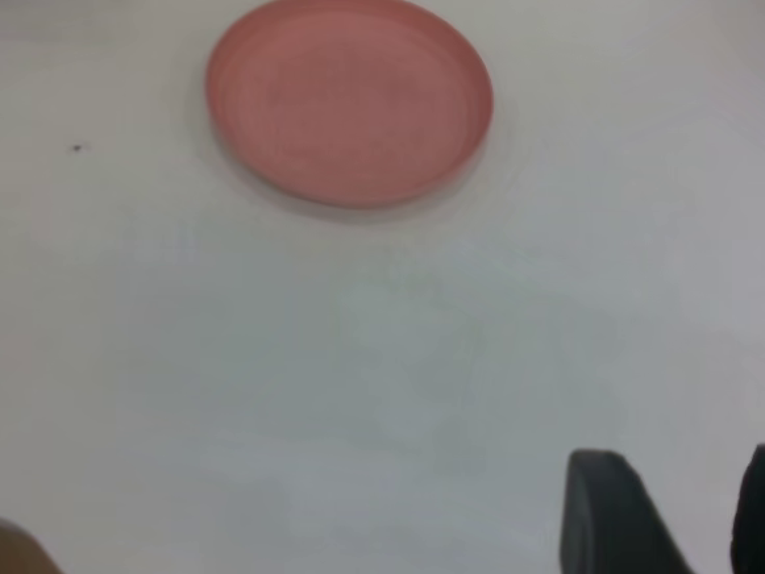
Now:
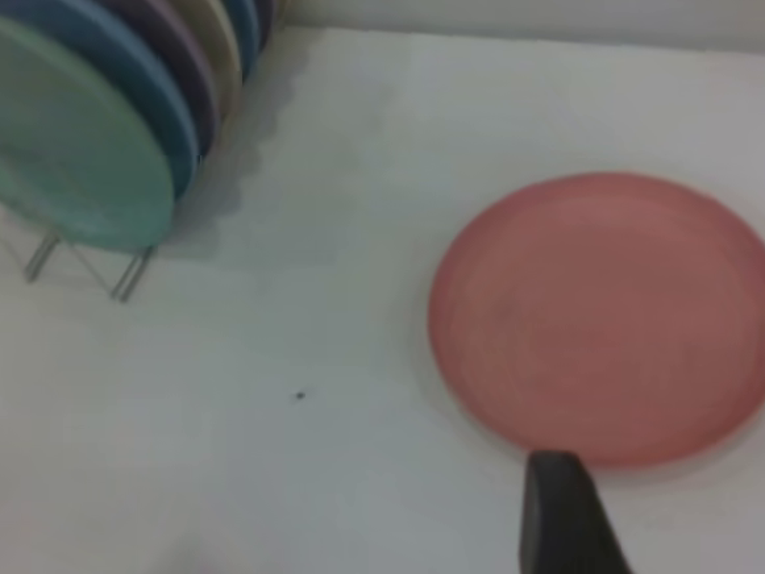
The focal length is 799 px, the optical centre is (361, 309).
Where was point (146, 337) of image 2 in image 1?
out of view
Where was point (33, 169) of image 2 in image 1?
out of view
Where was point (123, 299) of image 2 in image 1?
out of view
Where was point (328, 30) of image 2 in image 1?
out of view
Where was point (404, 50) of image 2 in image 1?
out of view
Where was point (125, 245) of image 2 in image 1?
out of view
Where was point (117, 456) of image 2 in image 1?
out of view
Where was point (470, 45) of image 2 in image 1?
out of view
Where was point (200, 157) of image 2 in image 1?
out of view
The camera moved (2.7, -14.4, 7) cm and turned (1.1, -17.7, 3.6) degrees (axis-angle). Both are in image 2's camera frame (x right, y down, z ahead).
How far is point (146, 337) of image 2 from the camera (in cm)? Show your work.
In image 1: out of view, so can't triangulate
Depth ≈ 55.3 cm
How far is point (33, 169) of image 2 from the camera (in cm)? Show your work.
In image 1: out of view, so can't triangulate
Depth ≈ 54.9 cm
